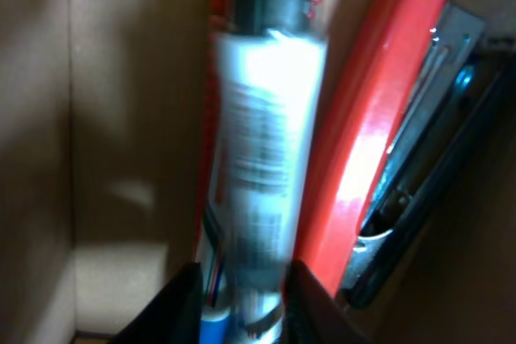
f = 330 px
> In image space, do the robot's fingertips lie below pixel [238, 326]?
No.
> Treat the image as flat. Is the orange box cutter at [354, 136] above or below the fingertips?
In the image, the orange box cutter at [354, 136] is above the fingertips.
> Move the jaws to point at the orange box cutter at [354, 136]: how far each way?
0.031m to the right and 0.041m up in the gripper frame.
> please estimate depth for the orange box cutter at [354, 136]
0.086m.
